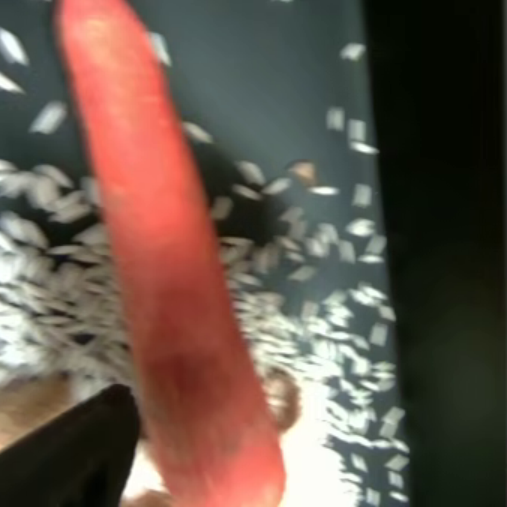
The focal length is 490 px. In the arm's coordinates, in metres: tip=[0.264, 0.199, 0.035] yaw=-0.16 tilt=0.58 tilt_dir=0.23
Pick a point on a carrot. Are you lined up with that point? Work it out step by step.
Carrot: at (207, 417)
Spot straight below the gripper: (239, 330)
Offset right in the picture ≈ -0.017 m
Offset up in the picture ≈ -0.008 m
Picture right, in the arm's axes = (cos(yaw), sin(yaw)) = (cos(-0.16), sin(-0.16)) = (0.987, -0.159)
Picture up, in the arm's axes = (-sin(yaw), cos(yaw)) = (0.159, 0.987)
Move = offset right × picture right + offset up × picture up = -0.017 × (0.987, -0.159) + (-0.008) × (0.159, 0.987) = (-0.018, -0.005) m
New position = tip + move = (0.264, 0.199) + (-0.018, -0.005) = (0.246, 0.194) m
Distance to move = √((-0.018)² + (-0.005)²) = 0.019 m
Lined up (within 0.02 m)? 0.019 < 0.02, so yes
